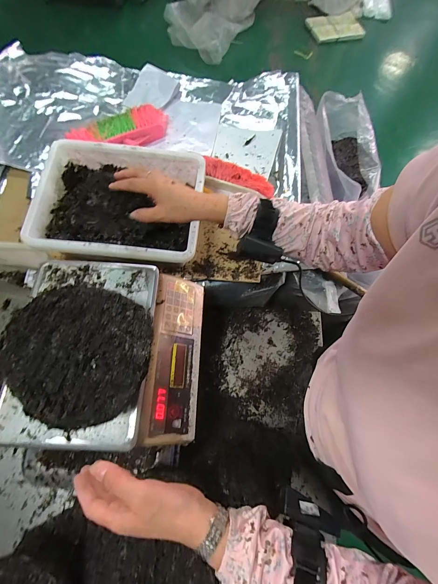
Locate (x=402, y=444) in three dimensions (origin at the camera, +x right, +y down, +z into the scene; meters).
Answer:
(0.153, 0.127, 0.219)

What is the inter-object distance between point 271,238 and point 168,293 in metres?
0.247

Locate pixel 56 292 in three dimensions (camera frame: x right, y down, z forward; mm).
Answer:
(-252, 1, 406)

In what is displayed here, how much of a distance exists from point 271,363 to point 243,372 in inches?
3.40

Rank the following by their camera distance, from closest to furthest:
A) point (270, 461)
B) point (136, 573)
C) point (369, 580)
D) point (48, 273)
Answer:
point (369, 580)
point (136, 573)
point (48, 273)
point (270, 461)

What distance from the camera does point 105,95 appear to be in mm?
859

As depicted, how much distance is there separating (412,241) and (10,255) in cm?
75.8

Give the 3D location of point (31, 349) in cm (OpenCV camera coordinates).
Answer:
(-26.5, 8.1, 37.2)

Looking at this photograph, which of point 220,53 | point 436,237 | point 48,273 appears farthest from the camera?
point 220,53

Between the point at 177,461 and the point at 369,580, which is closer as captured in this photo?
the point at 369,580

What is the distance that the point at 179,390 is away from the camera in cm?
51.4

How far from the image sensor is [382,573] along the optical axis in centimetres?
26.6

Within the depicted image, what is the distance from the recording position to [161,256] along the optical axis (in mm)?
551

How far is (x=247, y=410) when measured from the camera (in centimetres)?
69.3

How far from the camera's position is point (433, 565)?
0.184 m

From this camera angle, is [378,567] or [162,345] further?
[162,345]

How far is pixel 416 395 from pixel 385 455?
6.5 cm

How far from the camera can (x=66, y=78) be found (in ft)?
2.741

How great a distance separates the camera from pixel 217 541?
269 millimetres

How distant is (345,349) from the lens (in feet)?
1.036

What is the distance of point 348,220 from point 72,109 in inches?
36.09

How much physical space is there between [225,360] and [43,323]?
47.4cm

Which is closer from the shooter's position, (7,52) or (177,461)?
(177,461)
